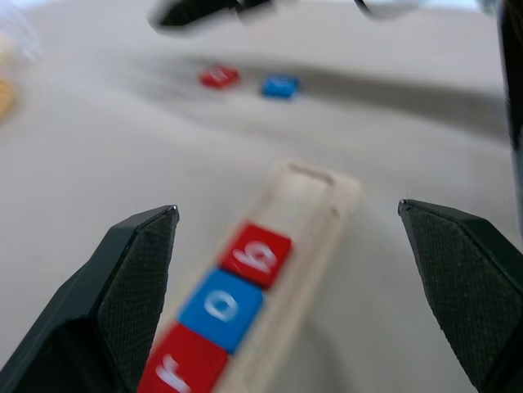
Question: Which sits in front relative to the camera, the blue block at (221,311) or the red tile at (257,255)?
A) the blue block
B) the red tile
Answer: A

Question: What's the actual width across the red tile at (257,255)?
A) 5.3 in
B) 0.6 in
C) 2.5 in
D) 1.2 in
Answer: D

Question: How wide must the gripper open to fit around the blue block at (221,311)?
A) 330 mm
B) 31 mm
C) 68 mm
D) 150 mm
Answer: B

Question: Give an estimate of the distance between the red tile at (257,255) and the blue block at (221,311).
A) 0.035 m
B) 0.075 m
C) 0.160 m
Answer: A

